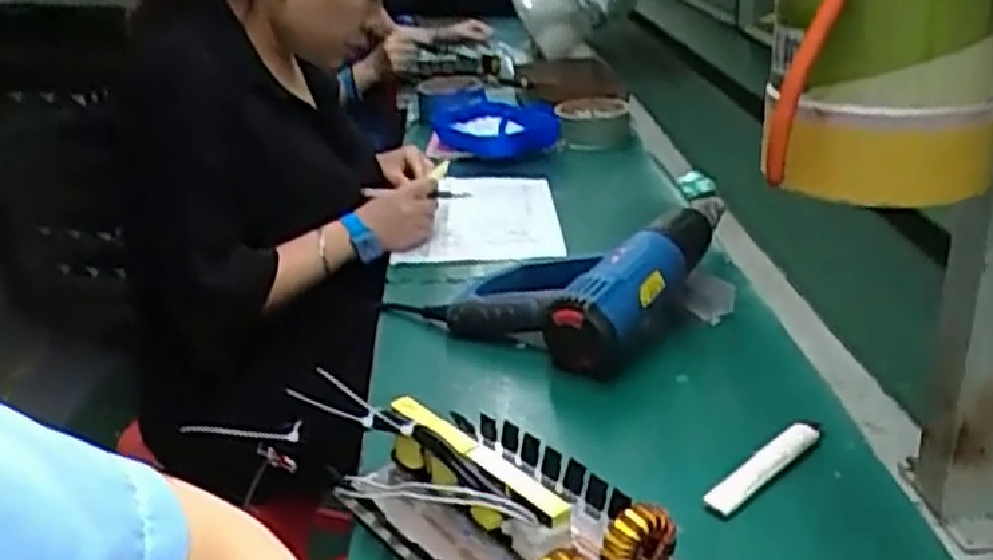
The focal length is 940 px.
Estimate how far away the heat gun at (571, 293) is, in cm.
94.4
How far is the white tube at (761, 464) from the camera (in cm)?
69.6
